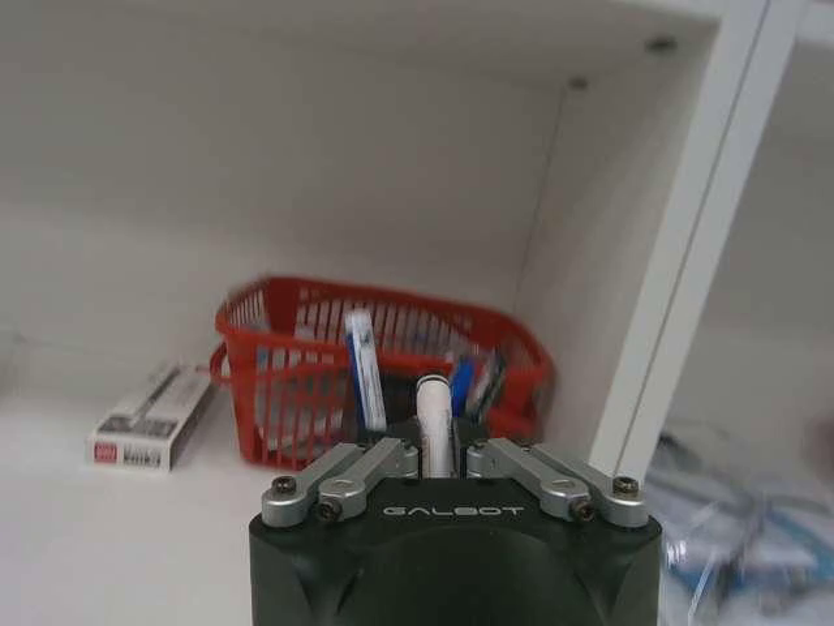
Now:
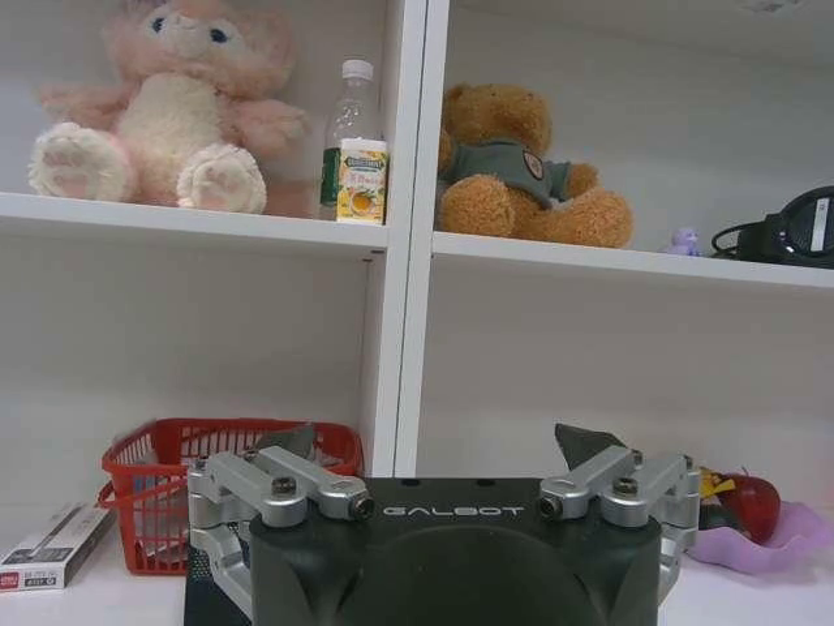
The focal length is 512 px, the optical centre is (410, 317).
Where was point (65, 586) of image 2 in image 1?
[171, 469]
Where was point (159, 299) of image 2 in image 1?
[280, 115]
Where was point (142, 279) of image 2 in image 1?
[260, 85]
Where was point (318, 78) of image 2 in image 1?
out of view
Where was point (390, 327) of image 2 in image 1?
[689, 171]
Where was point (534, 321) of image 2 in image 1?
[778, 205]
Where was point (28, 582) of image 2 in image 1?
[127, 458]
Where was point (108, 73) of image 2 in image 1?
out of view
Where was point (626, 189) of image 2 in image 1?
out of view
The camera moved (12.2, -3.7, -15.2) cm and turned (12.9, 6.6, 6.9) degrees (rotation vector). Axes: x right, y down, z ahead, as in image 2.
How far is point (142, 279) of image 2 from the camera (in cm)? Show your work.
In image 1: (260, 85)
Lens distortion: small
With the camera's turn undone = (260, 85) rotated by (-12.9, -6.6, -6.9) degrees = (187, 228)
Shift in y = 228 - 279 = -51 px
Pixels from centre = 228 - 317 = -89 px
Depth = (focal length * move down - pixels from centre * move ahead) / shift = (512 * (-3.7) - (-89) * (-15.2)) / (-51) = (-1894.4 - 1352.8) / (-51) = -3247.2 / (-51) = 63.7 cm
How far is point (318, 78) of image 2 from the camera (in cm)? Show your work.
In image 1: out of view, so can't triangulate
Depth by eye: about 63.8 cm
